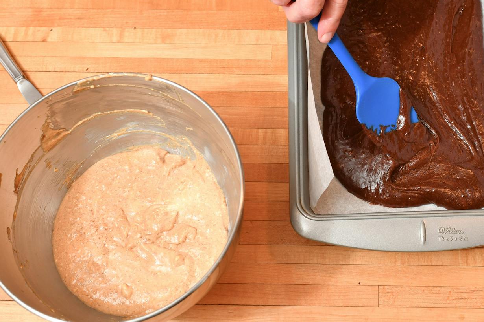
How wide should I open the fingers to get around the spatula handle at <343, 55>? roughly 1.3 centimetres
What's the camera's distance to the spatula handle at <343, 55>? roughly 64.8 centimetres
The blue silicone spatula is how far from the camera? roughly 65.6 centimetres
